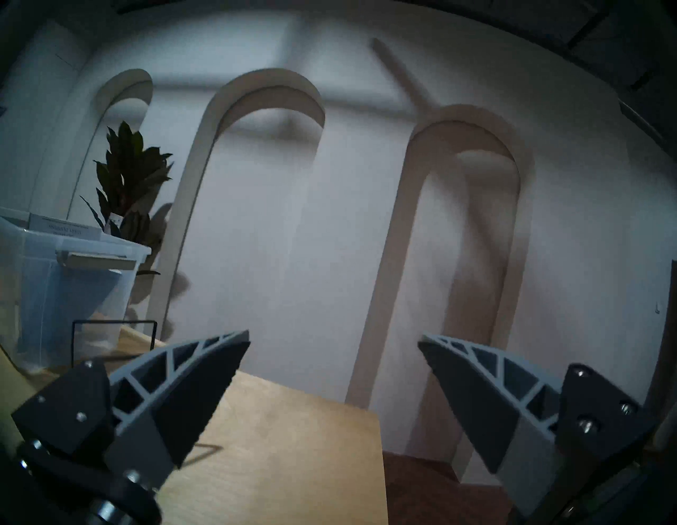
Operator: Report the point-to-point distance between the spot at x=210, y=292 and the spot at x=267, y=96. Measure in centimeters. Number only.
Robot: 139
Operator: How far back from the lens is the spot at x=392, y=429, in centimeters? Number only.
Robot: 149
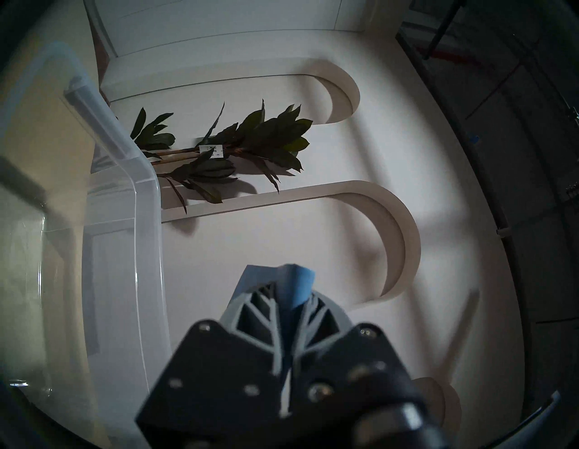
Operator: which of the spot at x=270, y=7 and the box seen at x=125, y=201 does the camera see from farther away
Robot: spot at x=270, y=7
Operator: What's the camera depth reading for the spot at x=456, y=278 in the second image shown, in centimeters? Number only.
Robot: 133
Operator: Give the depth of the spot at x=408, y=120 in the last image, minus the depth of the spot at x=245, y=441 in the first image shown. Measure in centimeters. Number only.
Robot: 134
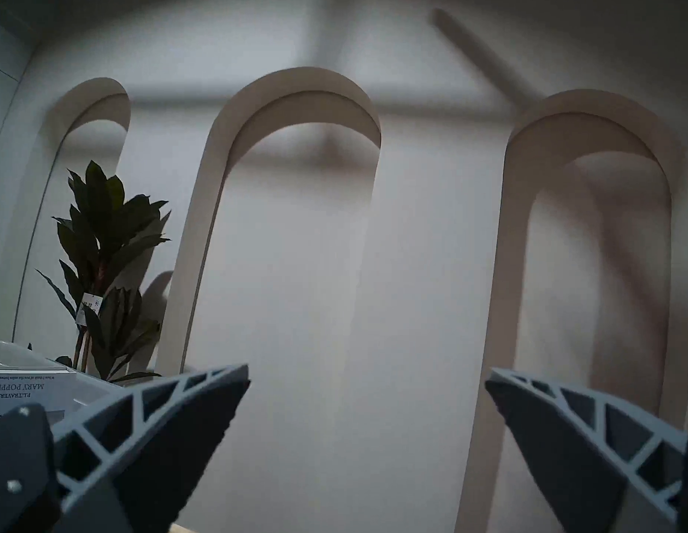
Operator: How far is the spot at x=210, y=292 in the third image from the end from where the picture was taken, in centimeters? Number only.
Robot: 162
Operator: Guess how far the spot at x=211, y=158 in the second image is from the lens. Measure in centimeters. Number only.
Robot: 119
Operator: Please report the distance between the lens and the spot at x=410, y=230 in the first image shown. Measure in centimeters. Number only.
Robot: 157
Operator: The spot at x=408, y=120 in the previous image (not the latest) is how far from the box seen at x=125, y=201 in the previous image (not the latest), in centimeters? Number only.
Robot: 203
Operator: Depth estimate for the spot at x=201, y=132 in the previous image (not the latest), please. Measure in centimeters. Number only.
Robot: 166
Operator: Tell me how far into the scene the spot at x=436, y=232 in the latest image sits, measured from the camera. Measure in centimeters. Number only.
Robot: 133
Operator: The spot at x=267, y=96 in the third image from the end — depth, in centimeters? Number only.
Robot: 168
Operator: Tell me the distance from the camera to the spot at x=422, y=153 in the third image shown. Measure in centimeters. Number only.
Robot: 140
